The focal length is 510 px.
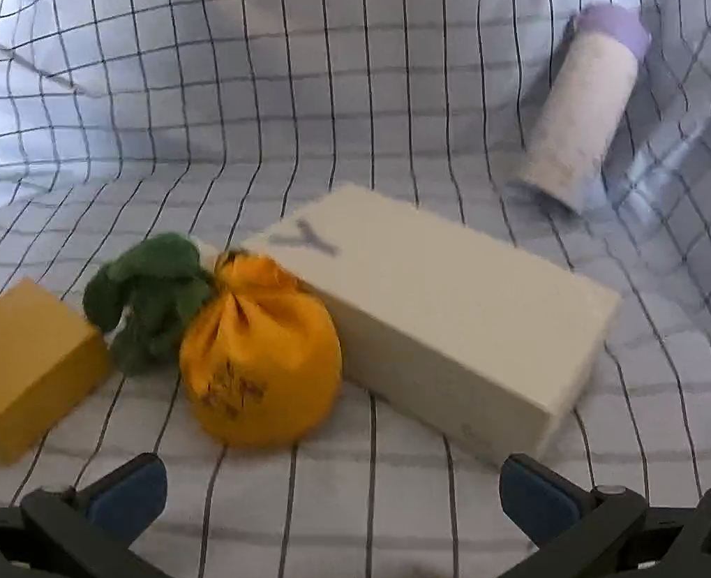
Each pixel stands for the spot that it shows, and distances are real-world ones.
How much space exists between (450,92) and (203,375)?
33.4cm

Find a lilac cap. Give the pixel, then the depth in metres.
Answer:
[617,24], 0.348 metres

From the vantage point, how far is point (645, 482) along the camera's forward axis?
209 millimetres

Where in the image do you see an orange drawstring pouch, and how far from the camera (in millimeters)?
(259, 360), 207 millimeters

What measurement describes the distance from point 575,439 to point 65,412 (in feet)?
0.84

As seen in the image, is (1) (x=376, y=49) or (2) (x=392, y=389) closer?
(2) (x=392, y=389)

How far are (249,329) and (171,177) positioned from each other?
0.28 metres

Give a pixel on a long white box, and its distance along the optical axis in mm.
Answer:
[454,329], 215 mm

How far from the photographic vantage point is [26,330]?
0.795 feet

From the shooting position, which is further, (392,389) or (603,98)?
(603,98)

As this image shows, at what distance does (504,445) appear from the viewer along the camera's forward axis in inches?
8.11

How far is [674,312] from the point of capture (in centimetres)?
28.0

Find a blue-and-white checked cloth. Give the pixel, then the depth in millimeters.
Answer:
(255, 102), 442 millimeters

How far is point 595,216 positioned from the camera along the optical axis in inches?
15.42

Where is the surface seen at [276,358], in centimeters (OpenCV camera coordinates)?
(-3.2, 2.8, 20.8)

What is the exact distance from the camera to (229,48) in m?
0.41

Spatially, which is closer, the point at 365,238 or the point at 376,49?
the point at 365,238

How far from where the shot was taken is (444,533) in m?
0.19

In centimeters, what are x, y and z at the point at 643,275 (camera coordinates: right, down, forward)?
(19.6, -1.2, 31.7)

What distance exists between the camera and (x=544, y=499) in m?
0.10

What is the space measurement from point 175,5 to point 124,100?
0.10 m
